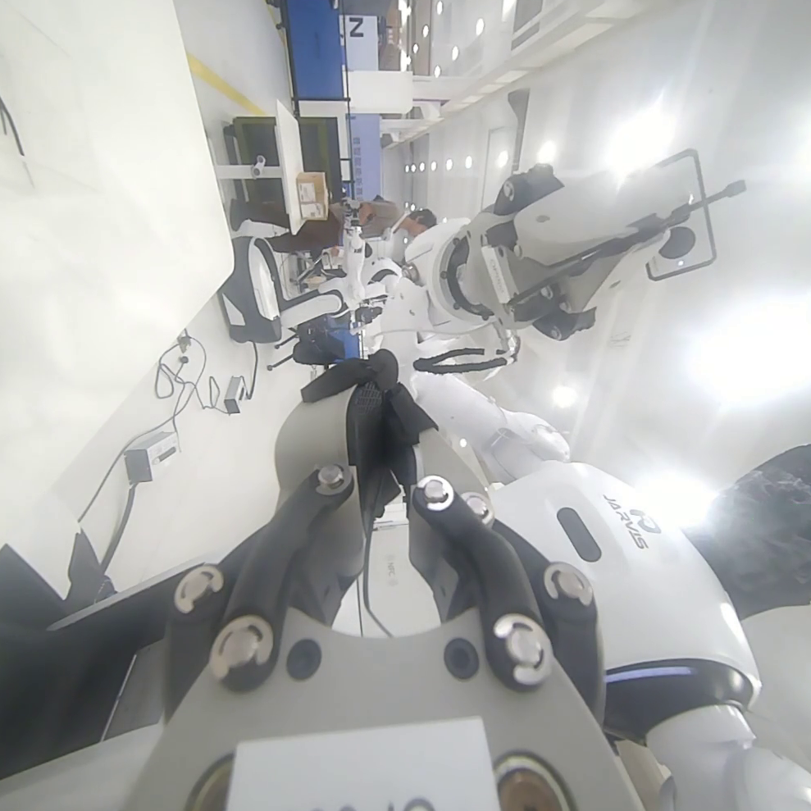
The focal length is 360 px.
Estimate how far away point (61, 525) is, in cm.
65.5
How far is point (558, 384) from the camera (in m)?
5.179
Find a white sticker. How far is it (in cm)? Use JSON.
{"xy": [425, 778], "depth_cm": 4.7}
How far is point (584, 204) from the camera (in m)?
0.141
